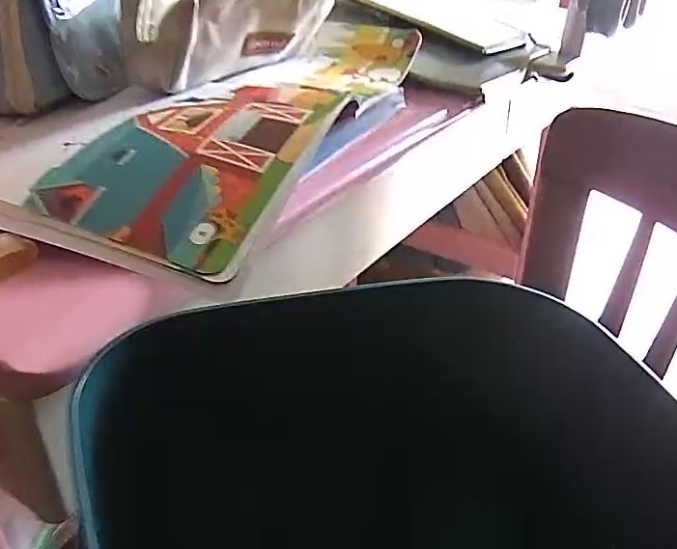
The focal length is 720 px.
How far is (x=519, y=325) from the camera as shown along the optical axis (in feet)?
1.070

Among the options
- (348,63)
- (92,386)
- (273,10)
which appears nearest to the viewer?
(92,386)

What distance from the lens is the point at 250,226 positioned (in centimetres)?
33.4

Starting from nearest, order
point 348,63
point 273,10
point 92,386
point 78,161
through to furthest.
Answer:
point 92,386, point 78,161, point 273,10, point 348,63

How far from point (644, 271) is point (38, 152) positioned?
16.21 inches

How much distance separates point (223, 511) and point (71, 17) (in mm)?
304

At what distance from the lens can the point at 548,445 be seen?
0.330m

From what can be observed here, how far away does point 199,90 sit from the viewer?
0.447 m

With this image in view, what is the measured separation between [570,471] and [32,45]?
1.254ft

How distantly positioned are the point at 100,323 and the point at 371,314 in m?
0.115

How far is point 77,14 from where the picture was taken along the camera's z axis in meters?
0.406

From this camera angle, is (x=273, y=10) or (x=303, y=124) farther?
(x=273, y=10)

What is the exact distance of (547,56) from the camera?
0.688m

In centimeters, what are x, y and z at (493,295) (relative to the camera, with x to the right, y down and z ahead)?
(7.1, 0.8, 32.5)

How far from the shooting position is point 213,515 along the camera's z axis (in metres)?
0.312

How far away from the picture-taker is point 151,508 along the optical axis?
28.4cm

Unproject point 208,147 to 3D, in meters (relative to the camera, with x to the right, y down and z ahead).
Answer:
(-0.066, -0.067, 0.368)

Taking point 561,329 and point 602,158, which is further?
point 602,158

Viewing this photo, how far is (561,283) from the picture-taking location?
0.590 m

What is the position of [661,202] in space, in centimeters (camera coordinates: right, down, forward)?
(22.8, -5.9, 48.1)

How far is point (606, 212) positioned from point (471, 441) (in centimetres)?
26.0

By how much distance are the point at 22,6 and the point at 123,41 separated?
68mm
